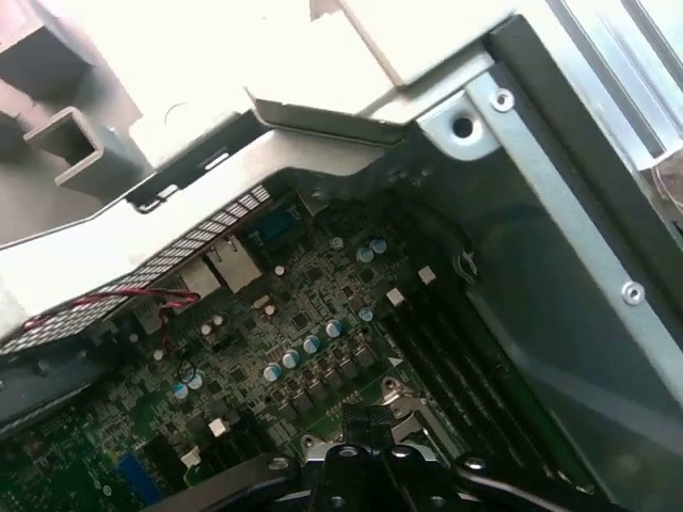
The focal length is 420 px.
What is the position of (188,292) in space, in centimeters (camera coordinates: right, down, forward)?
(-7.7, 1.6, 21.3)

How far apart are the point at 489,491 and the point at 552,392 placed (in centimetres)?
13.3

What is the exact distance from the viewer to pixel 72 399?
222 millimetres

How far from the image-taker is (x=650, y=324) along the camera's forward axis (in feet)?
0.30

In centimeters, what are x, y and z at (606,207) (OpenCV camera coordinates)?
(5.7, -1.1, 8.9)

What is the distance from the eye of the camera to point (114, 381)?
235 millimetres

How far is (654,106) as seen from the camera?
260mm

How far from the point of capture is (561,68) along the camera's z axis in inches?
3.46

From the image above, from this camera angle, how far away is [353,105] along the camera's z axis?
9.0 centimetres

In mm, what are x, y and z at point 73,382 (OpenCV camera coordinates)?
(-124, 56, 193)

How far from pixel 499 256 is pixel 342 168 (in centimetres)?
9.6

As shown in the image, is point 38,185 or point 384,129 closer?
point 384,129

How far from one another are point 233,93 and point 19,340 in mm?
124

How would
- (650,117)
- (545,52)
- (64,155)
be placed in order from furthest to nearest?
(650,117) → (64,155) → (545,52)

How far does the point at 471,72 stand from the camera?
90 mm

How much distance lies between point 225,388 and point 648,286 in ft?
0.68

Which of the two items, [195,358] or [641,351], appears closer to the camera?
[641,351]

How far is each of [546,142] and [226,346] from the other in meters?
0.20

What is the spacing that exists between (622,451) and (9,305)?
219 millimetres

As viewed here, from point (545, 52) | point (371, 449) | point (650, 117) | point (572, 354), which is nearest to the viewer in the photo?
point (545, 52)

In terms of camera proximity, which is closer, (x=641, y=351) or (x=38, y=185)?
(x=641, y=351)

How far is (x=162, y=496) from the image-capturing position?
0.23 m

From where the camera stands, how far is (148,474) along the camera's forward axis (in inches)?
9.24
